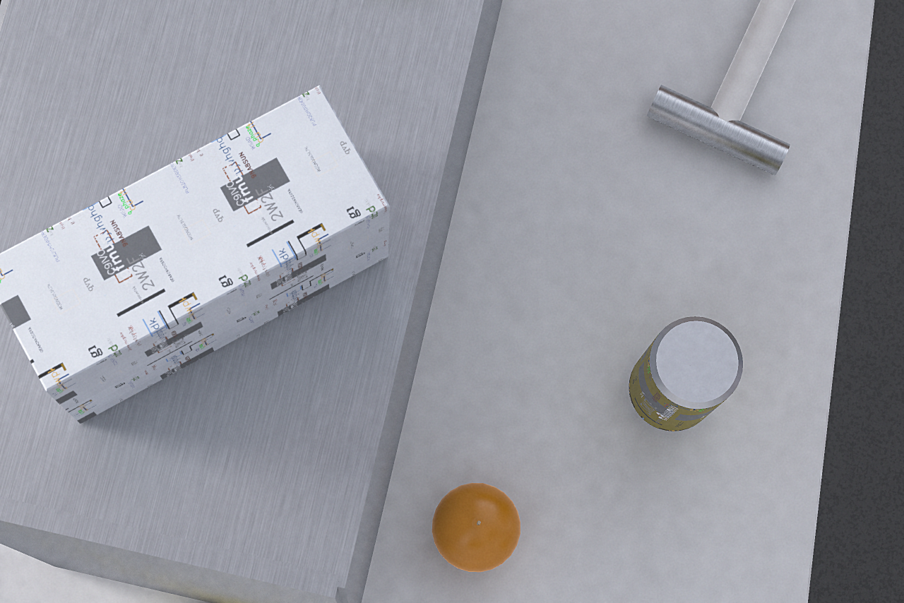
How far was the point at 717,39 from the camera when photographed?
5.025 ft

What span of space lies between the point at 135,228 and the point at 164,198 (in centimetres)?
1.8

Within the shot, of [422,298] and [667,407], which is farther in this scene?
[667,407]

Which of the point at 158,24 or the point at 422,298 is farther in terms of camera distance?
the point at 422,298

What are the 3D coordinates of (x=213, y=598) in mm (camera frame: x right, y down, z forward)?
(-162, 202, 1317)

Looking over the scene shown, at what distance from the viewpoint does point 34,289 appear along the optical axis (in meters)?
0.845

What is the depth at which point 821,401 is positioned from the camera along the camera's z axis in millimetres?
1476

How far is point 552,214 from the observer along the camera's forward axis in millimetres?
1497

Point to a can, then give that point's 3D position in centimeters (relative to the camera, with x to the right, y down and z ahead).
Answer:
(686, 373), at (16.4, 5.1, 135.1)

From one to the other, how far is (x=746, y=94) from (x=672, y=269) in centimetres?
14.7

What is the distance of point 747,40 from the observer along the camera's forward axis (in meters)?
1.509

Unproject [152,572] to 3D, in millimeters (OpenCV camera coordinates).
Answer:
(-173, 157, 1118)

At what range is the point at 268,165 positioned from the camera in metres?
0.860

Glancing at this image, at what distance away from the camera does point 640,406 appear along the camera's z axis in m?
1.441

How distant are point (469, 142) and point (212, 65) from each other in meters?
0.549

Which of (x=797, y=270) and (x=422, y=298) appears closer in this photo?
(x=422, y=298)

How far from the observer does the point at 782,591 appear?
56.89 inches

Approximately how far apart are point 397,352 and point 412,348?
247 millimetres
